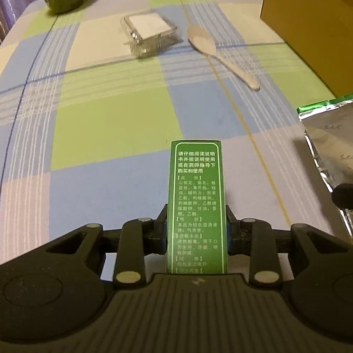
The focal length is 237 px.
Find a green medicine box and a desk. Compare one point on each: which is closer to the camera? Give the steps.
Green medicine box: pixel (198, 204), depth ~ 11.8 cm
Desk: pixel (101, 116), depth ~ 26.0 cm
Compare the depths: 11.8 < 26.0
Closer to the camera: green medicine box
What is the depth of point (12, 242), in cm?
16.7
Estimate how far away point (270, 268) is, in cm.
6.5
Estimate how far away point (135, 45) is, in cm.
31.1
